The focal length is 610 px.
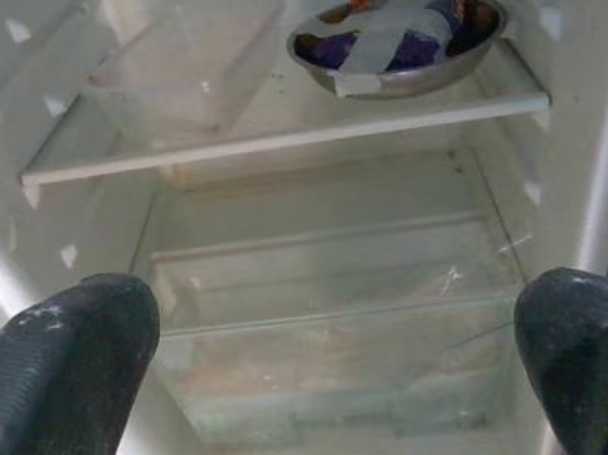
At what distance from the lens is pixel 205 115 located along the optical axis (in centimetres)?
43.0

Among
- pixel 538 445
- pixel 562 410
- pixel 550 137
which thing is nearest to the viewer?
pixel 562 410

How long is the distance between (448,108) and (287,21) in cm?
19.0

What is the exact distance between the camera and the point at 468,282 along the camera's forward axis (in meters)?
0.53

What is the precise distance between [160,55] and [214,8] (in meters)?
0.10

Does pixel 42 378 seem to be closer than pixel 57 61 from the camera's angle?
Yes

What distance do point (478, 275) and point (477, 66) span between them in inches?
7.40

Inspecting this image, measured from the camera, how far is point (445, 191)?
645 millimetres

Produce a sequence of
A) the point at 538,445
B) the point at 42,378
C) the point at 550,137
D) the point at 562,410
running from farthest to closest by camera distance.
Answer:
the point at 538,445 → the point at 550,137 → the point at 562,410 → the point at 42,378

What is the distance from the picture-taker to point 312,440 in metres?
0.67

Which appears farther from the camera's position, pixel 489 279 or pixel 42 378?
pixel 489 279

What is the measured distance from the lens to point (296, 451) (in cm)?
67.0

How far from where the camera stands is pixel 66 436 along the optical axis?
0.07 metres

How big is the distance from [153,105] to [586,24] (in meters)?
0.28

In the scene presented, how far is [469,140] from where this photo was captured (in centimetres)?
67.2

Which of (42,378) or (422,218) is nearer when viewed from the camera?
(42,378)

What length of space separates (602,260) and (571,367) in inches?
12.57

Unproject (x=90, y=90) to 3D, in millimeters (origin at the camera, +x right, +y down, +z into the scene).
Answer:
(-151, -96, 433)

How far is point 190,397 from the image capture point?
63.1cm

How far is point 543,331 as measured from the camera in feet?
0.30

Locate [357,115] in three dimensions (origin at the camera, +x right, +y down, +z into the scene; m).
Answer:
(0.037, -0.077, 0.430)

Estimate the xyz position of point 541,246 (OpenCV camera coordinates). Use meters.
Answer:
(0.179, 0.015, 0.460)

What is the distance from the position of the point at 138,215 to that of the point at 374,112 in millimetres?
317
